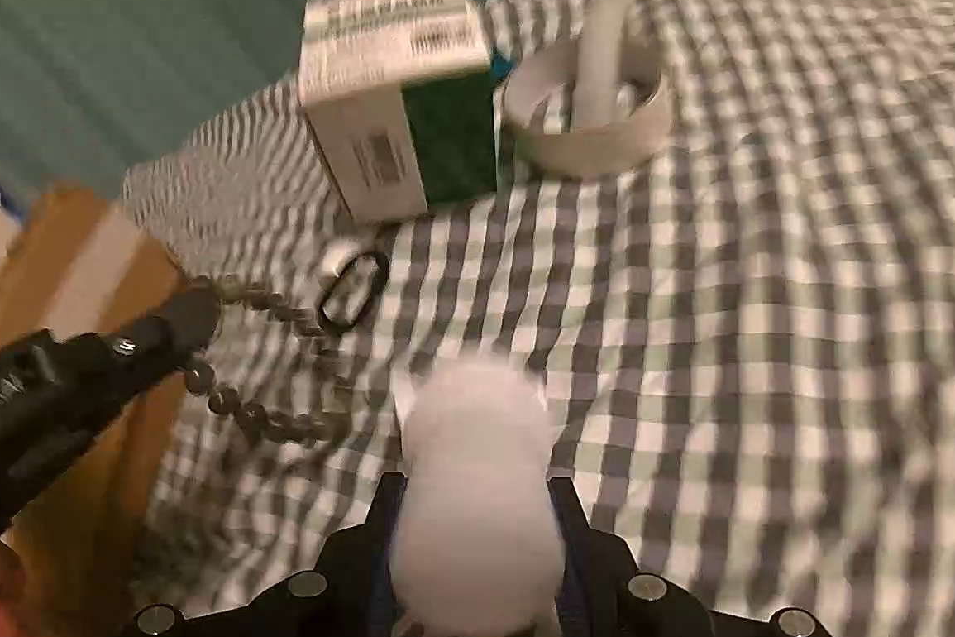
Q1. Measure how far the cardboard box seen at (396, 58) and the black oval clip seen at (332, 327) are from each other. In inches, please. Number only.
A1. 5.2

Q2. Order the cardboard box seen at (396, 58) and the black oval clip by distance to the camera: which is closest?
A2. cardboard box

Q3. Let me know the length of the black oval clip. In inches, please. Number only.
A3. 2.0

